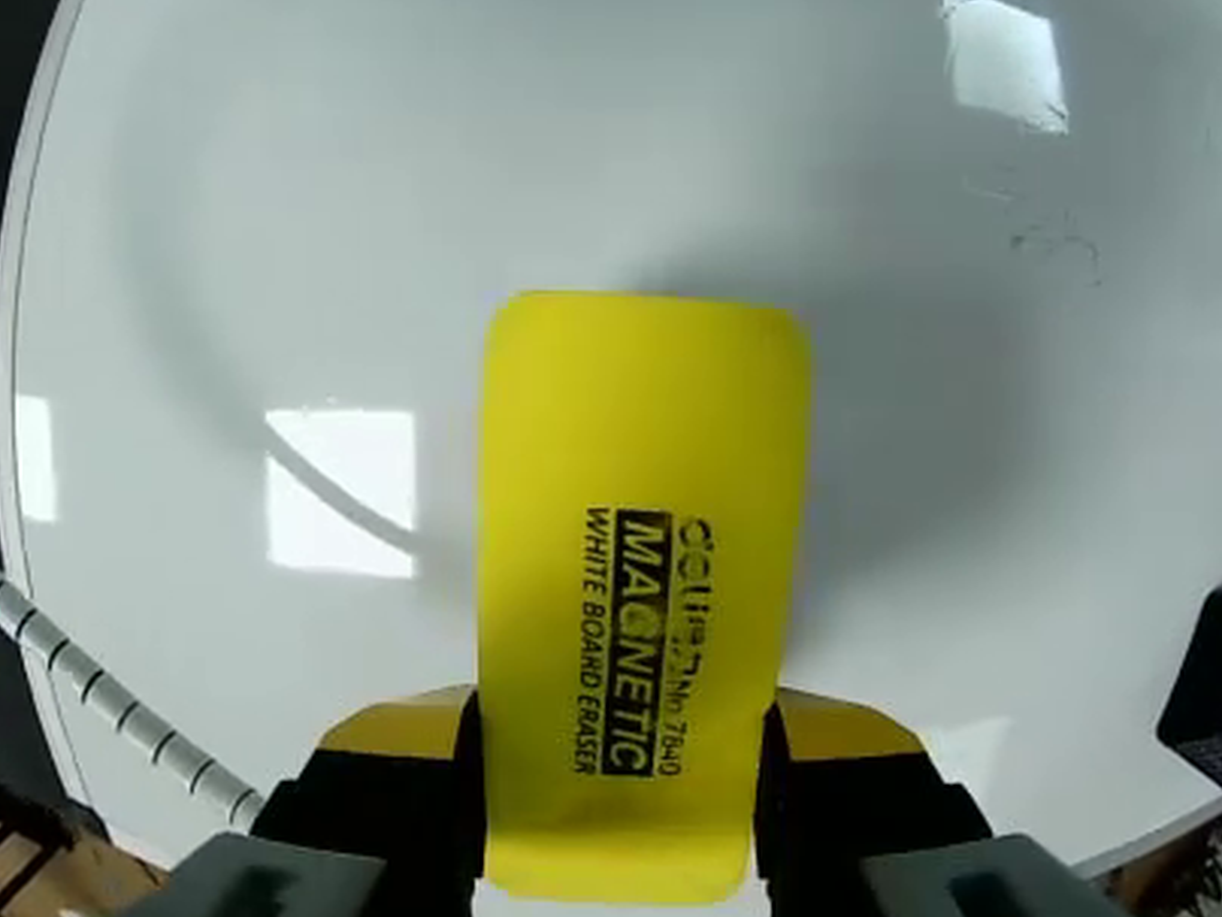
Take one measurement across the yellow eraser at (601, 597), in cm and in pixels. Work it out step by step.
Physical span ≈ 4.4 cm
Edge pixels: (478, 591), (783, 608)
Span in the image = √((783 − 478)² + (608 − 591)²) = 305 px
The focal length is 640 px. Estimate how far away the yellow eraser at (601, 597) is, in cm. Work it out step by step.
Distance from the camera = focal length × physical span ÷ span in the image = 640 × 4.4 ÷ 305 = 9.2 cm
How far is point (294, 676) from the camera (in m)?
0.16
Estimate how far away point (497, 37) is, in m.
0.15
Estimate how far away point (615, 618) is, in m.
0.09
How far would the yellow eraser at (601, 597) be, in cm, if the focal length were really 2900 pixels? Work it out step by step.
Distance from the camera = focal length × physical span ÷ span in the image = 2900 × 4.4 ÷ 305 = 41.8 cm
